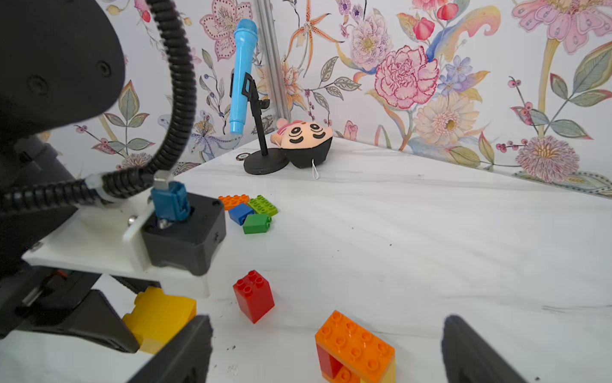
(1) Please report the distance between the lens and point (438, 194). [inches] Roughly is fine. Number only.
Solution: 20
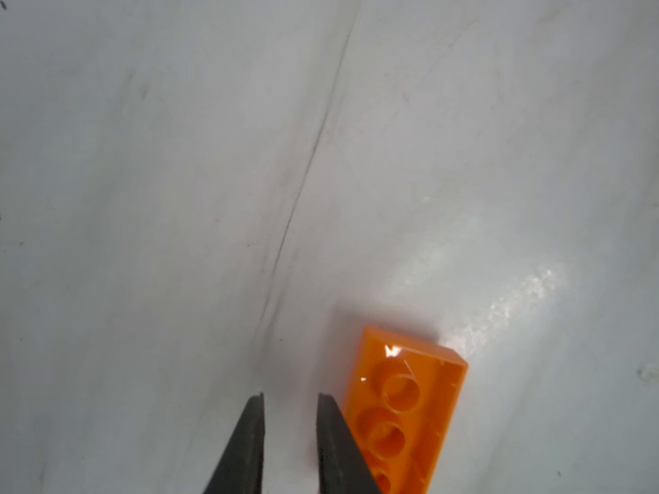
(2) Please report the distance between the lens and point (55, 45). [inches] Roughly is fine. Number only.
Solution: 4
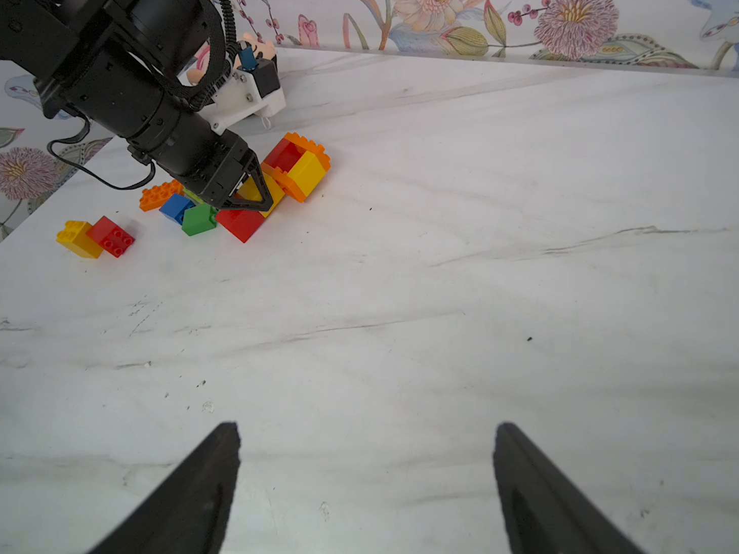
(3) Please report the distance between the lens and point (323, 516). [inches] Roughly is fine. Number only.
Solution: 10
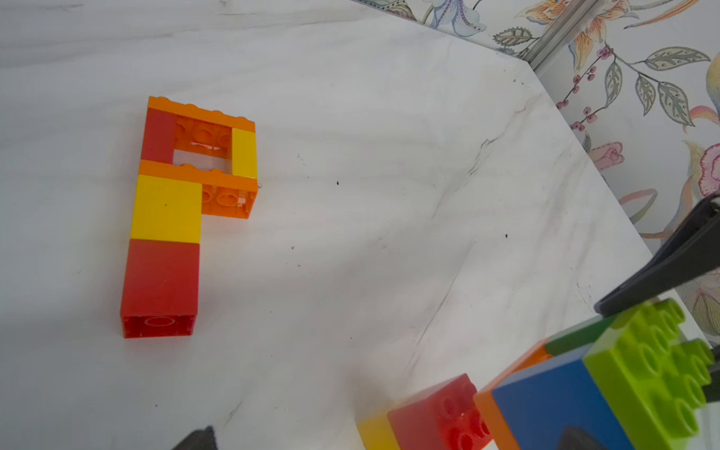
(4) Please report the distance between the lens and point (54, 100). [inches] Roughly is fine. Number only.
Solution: 10
